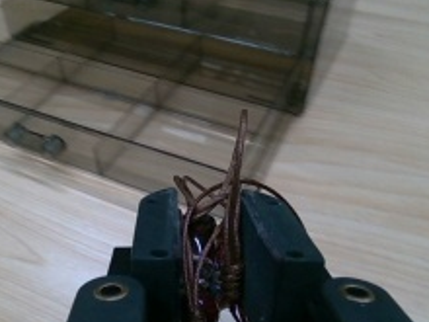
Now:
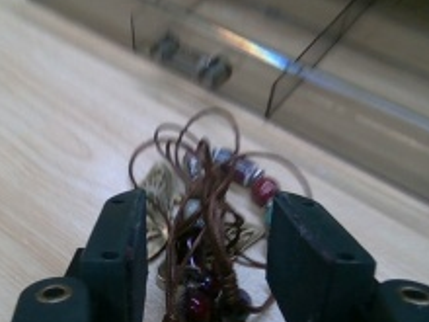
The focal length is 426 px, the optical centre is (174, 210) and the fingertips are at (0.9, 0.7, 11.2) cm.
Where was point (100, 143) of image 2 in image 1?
out of view
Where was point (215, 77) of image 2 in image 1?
[52, 150]
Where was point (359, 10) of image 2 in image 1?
[172, 85]
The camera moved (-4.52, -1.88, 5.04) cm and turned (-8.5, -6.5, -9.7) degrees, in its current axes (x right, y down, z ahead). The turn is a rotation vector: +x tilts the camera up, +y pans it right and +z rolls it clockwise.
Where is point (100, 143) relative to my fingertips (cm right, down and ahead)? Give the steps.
Match in image 1: out of view, so can't triangulate
Depth ≈ 16.7 cm
Right of the camera = (x - centre x) × depth / focal length = (100 - 174) × 16.7 / 426 = -2.9 cm
Down from the camera = (y - centre y) × depth / focal length = (143 - 210) × 16.7 / 426 = -2.6 cm
From the fingertips = (right, down, depth) - fingertips = (-2.9, -2.6, 16.7) - (0.9, 0.7, 11.2) = (-3.8, -3.3, 5.5) cm
Between the fingers? no
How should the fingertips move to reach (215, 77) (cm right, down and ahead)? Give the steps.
Match in image 1: (52, 150)
Lens distortion: small
Corrected for the turn = (52, 150) rotated by (8.5, 6.5, 9.7) degrees = (117, 70)
Shift in x = 117 - 215 = -98 px
Pixels from centre = 117 - 174 = -57 px
Depth = (focal length × move right - pixels from centre × move ahead) / shift = (426 × (-4.52) - (-57) × 5.04) / (-98) = (-1925.52 - (-287.28)) / (-98) = -1638.24 / (-98) = 16.7 cm
Right of the camera = (x - centre x) × depth / focal length = (215 - 174) × 16.7 / 426 = 1.6 cm
Down from the camera = (y - centre y) × depth / focal length = (77 - 210) × 16.7 / 426 = -5.2 cm
From the fingertips = (right, down, depth) - fingertips = (1.6, -5.2, 16.7) - (0.9, 0.7, 11.2) = (0.7, -5.9, 5.5) cm
Between the fingers? no
